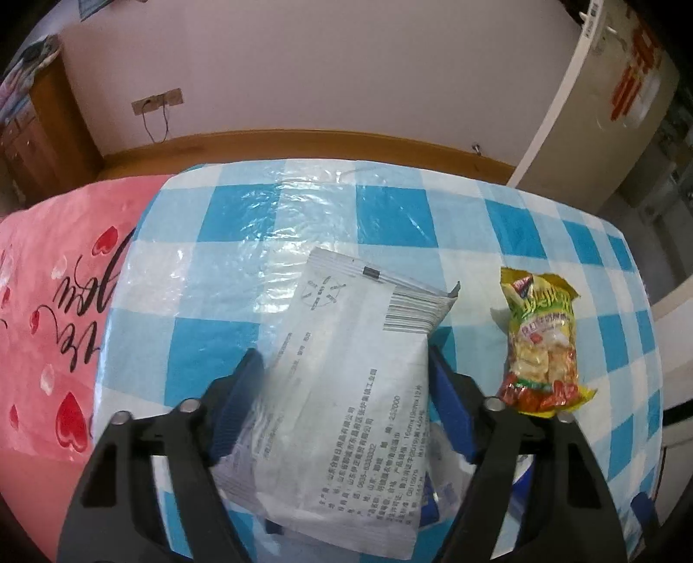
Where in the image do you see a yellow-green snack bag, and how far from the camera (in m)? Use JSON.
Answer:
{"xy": [541, 342], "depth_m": 0.117}

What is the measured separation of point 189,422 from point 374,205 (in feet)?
0.574

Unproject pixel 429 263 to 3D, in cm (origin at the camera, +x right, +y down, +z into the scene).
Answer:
(5.7, -1.2, 17.0)

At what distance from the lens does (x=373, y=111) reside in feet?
3.315

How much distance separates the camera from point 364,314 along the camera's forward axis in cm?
13.1

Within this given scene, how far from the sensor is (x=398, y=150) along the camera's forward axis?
1.150m

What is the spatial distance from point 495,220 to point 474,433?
0.607ft

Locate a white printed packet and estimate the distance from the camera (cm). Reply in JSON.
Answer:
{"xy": [347, 390], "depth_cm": 11.0}

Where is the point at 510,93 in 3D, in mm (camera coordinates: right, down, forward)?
(758, -852, 782)

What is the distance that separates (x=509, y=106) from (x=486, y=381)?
1321 millimetres

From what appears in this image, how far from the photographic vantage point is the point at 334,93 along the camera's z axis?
93.6 centimetres

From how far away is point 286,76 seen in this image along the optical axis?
2.806 feet

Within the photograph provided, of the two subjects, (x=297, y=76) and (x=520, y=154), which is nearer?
(x=297, y=76)

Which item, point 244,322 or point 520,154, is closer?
point 244,322

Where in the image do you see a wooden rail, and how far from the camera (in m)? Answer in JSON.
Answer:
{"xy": [303, 143], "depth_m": 1.150}

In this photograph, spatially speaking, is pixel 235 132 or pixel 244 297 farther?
pixel 235 132

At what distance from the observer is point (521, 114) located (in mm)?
864

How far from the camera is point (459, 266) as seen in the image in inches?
6.69

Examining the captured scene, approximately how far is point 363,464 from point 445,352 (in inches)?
3.19

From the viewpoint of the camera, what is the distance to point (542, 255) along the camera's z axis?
0.183 metres

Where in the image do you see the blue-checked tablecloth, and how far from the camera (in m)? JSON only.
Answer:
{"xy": [243, 208], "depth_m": 0.180}

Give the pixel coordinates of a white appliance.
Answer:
[606,95]
